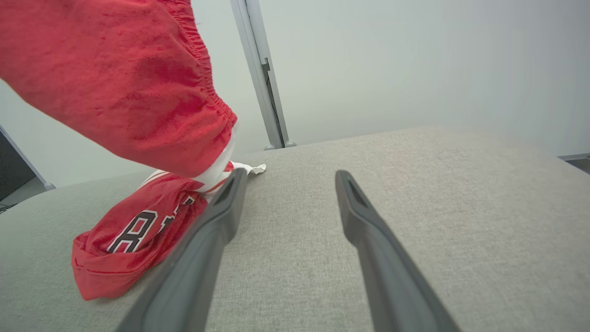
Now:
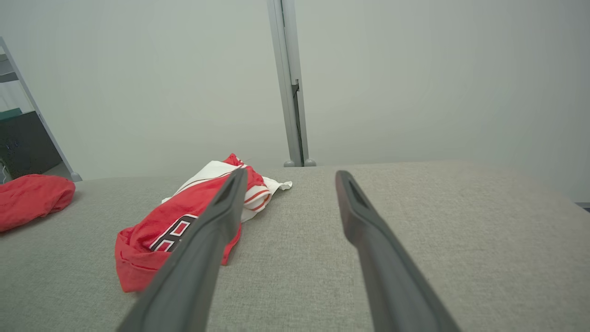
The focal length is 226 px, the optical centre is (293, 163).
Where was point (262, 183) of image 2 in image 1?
[231, 169]
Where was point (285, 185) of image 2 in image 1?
[257, 168]
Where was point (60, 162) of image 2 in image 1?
[33, 175]
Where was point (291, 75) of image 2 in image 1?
[259, 54]
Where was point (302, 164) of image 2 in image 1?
[282, 147]
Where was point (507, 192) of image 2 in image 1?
[485, 151]
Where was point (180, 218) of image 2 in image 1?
[138, 215]
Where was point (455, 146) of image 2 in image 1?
[434, 112]
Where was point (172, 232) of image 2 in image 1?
[130, 231]
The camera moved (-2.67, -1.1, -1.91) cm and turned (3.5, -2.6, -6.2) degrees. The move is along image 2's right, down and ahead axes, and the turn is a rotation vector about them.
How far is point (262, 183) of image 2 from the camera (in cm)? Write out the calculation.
In image 1: (231, 169)
Lens distortion: small
Without the rotation = (231, 169) rotated by (-3.5, 2.6, 6.2) degrees = (241, 177)
Parallax in x = 241 − 262 = -21 px
Pixels from centre = 241 − 293 = -52 px
Depth = (focal length × move right − pixels from centre × move ahead) ÷ parallax = (226 × (-2.67) − (-52) × (-1.91)) ÷ (-21) = (-603.42 − 99.32) ÷ (-21) = -702.74 ÷ (-21) = 33.5 cm
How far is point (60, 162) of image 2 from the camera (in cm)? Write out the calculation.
In image 1: (33, 175)
Lens distortion: too large to triangulate
Estimated depth ≈ 176.3 cm
